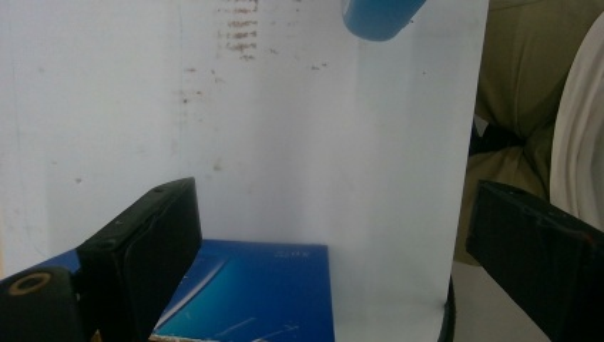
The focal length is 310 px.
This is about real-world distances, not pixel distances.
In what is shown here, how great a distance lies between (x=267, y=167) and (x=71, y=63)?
0.229m

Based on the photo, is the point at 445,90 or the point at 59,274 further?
the point at 445,90

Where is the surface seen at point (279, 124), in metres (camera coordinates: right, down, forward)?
(-0.023, -0.048, 0.316)

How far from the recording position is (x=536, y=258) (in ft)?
0.230

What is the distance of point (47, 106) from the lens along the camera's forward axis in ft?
1.064

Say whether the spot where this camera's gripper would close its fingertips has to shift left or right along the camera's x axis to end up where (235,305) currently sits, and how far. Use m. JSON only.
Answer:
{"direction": "left", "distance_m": 0.056}

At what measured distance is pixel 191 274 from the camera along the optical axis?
0.253 metres

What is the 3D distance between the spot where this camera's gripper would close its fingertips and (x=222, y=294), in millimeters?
157

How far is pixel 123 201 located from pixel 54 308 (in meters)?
0.318

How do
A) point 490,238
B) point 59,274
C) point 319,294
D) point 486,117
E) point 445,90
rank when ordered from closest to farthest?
point 59,274 → point 490,238 → point 319,294 → point 445,90 → point 486,117

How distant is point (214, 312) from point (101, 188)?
21.8 cm

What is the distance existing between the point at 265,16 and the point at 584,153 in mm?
376

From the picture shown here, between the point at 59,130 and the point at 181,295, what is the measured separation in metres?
0.243

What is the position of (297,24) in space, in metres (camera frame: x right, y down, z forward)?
(-0.005, -0.144, 0.304)

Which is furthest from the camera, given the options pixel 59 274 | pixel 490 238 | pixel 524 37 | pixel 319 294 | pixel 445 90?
pixel 524 37

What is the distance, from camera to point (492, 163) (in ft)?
1.444

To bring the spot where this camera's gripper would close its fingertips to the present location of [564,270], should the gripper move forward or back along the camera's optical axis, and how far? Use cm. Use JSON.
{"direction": "back", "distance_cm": 5.0}

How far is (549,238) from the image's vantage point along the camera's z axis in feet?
0.218

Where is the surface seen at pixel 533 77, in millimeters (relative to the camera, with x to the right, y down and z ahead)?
(291, -118, 386)

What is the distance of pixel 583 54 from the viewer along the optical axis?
35.3cm

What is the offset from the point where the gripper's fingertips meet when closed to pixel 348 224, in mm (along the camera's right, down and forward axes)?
(39, 48, 213)

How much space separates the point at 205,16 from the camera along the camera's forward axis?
1.005 feet

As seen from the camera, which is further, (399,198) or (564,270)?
(399,198)

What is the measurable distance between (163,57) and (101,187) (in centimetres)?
15.4

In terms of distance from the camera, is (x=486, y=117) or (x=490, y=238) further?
(x=486, y=117)

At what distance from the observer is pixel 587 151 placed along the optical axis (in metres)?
0.339

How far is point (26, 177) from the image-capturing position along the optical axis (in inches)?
13.21
